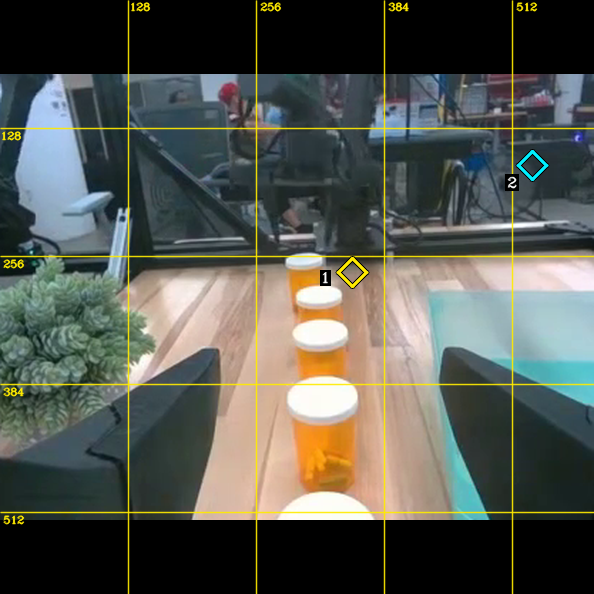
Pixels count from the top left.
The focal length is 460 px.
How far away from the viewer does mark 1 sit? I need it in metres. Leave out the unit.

0.699

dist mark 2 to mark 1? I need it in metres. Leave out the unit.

3.191

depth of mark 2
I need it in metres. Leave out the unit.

3.308

